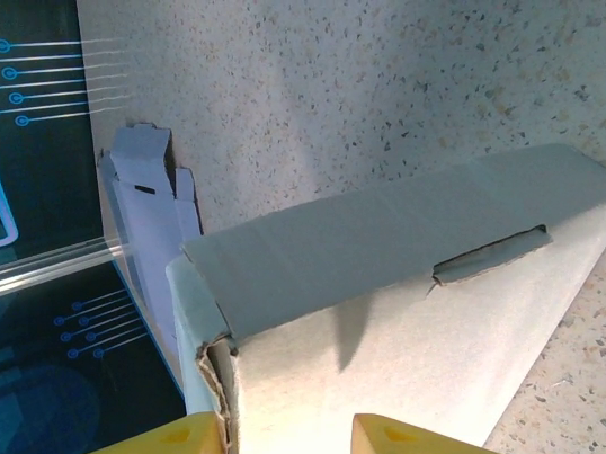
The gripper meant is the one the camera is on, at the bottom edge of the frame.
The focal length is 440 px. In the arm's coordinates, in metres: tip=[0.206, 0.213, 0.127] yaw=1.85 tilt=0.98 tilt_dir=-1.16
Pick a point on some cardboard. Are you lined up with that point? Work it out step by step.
Cardboard: at (407, 301)
Going straight down, the gripper lands at: (374, 388)
Gap right in the picture ~ 0.000 m
Gap up in the picture ~ 0.022 m
Picture right, in the arm's axes = (cos(yaw), sin(yaw)) = (cos(1.85), sin(1.85)) = (-0.276, 0.961)
Picture up, in the arm's axes = (-sin(yaw), cos(yaw)) = (-0.961, -0.276)
Move = gap right * picture right + gap up * picture up = 0.000 * (-0.276, 0.961) + 0.022 * (-0.961, -0.276) = (-0.021, -0.006) m
Goal = tip + move = (0.206, 0.213) + (-0.021, -0.006) = (0.185, 0.207) m
Distance to move = sqrt((-0.021)**2 + (-0.006)**2) = 0.022 m
Lined up (within 0.02 m)? 0.022 >= 0.02, so no
